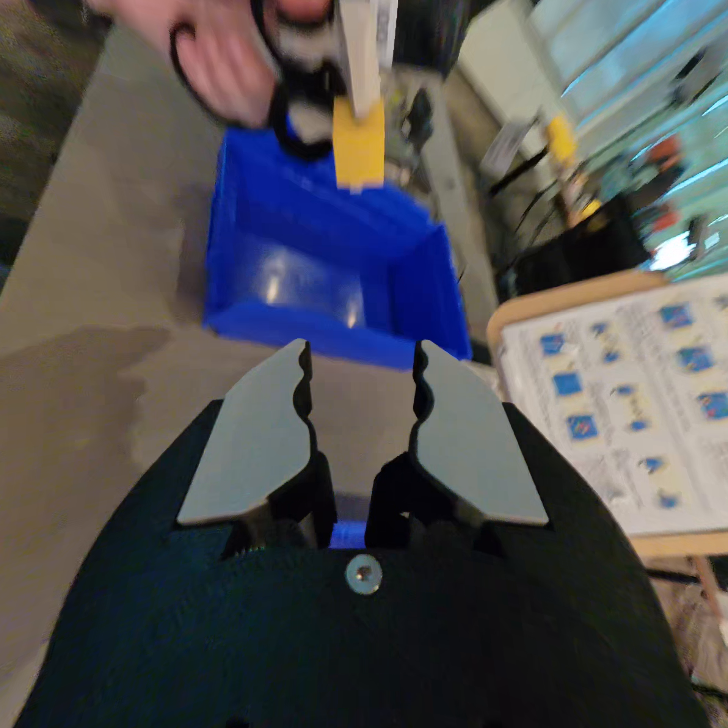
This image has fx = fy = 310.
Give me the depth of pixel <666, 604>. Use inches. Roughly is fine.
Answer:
119in or so.
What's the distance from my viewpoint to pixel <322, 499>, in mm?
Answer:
Maybe 305mm.
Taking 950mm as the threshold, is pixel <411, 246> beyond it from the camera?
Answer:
no
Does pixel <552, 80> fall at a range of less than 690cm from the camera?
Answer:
yes
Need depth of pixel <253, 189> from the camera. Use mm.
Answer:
It's roughly 356mm from the lens.
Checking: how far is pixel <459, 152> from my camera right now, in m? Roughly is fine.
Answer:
The camera is 3.19m from pixel <459, 152>.
